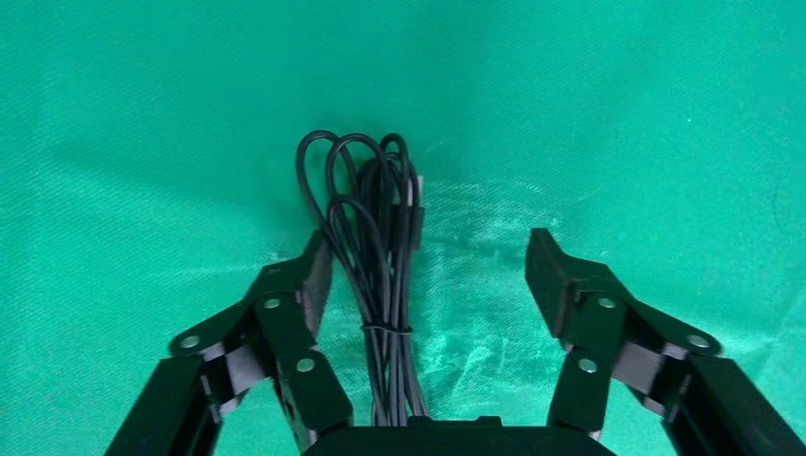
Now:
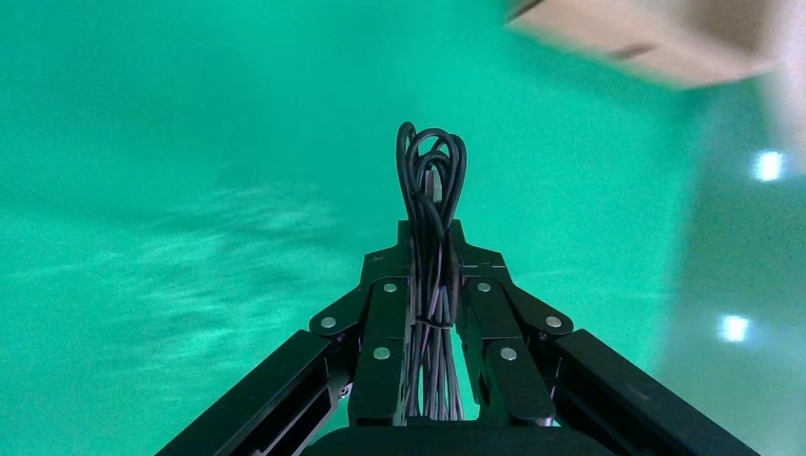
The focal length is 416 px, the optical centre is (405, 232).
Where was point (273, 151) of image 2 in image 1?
[528, 120]
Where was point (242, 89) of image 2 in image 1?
[503, 22]
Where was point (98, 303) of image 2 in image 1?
hidden
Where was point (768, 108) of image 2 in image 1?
out of view
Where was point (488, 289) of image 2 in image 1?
on the gripper
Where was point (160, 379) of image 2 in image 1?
hidden
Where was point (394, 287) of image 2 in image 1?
on the gripper
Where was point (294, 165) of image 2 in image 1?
[552, 144]
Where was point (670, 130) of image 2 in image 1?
out of view
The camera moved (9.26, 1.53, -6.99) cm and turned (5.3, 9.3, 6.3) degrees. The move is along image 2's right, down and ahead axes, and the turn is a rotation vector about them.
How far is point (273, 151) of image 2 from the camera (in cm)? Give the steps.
Match in image 1: (528, 120)
Lens distortion: small
With the camera's turn undone = (528, 120) rotated by (-5.3, -9.3, -6.3) degrees = (446, 155)
Disparity in x = 446 - 273 = 173 px
Pixels from centre = 446 - 405 = 41 px
Depth = (focal length * move right - pixels from centre * move ahead) / disparity = (416 * 9.26 - 41 * (-6.99)) / 173 = (3852.16 - (-286.59)) / 173 = 4138.75 / 173 = 23.9 cm
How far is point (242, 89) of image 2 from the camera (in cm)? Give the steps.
Match in image 1: (503, 22)
Lens distortion: small
With the camera's turn undone = (503, 22) rotated by (-5.3, -9.3, -6.3) degrees = (411, 67)
Disparity in x = 411 - 242 = 169 px
Pixels from centre = 411 - 405 = 6 px
Depth = (focal length * move right - pixels from centre * move ahead) / disparity = (416 * 9.26 - 6 * (-6.99)) / 169 = (3852.16 - (-41.94)) / 169 = 3894.1 / 169 = 23.0 cm
